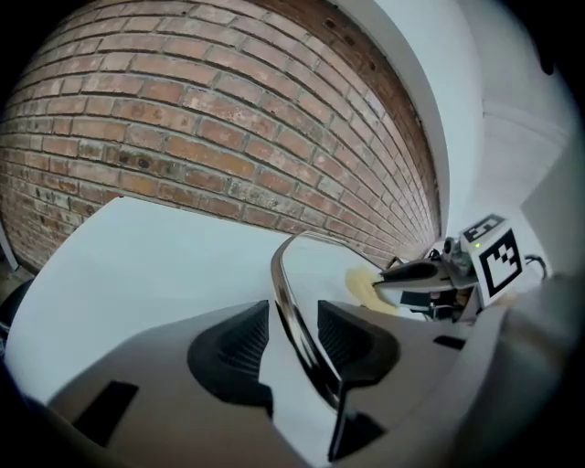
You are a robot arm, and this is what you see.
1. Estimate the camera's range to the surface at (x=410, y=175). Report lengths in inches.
23.6 in from the camera.
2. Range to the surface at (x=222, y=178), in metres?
Looks like 0.325 m.
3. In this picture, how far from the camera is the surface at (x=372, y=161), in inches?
Somewhere near 18.2 in.
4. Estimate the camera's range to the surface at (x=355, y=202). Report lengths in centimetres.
Roughly 54.8 cm.
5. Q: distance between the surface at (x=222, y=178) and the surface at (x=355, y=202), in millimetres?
Straight line: 500 mm.
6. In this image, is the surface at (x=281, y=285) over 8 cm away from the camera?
yes
